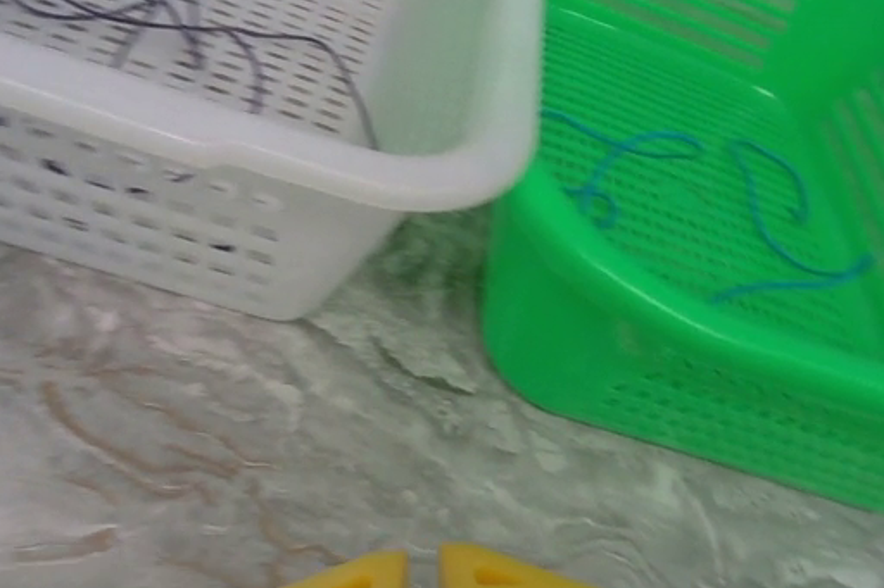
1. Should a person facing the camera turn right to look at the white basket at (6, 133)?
Yes
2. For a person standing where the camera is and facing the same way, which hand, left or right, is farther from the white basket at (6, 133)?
Right
